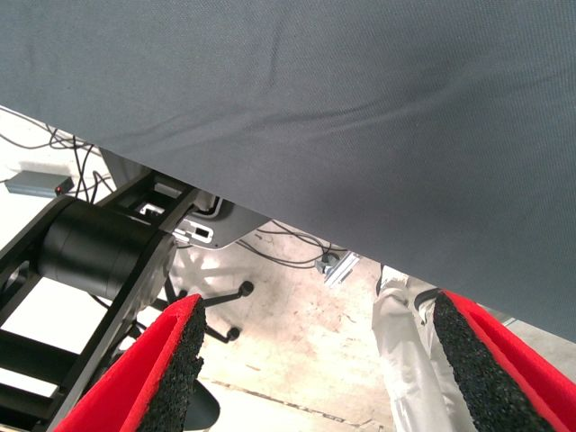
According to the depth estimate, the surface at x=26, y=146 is 1.311 meters from the camera.
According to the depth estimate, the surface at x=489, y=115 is 0.163 meters from the camera.
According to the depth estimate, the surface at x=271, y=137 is 0.186 meters from the camera.
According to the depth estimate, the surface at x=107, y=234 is 0.478 meters from the camera.
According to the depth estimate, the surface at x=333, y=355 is 2.000 meters from the camera.
